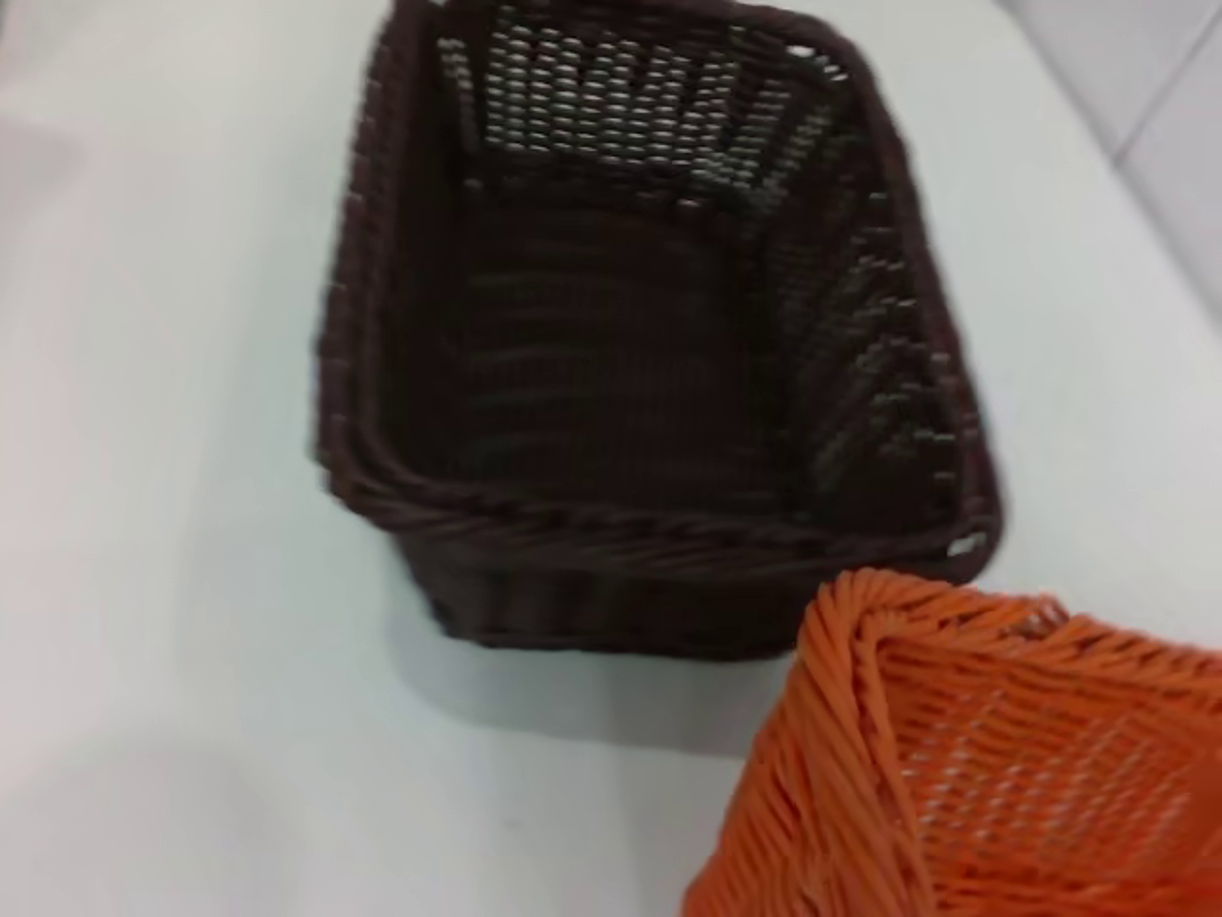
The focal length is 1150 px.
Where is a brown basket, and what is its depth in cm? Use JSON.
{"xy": [646, 386], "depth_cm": 46.3}
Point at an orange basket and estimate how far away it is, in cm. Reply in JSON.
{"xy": [974, 753], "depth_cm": 32.1}
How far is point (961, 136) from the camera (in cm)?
66.4
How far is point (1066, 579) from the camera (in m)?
0.469
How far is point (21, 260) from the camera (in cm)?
43.4
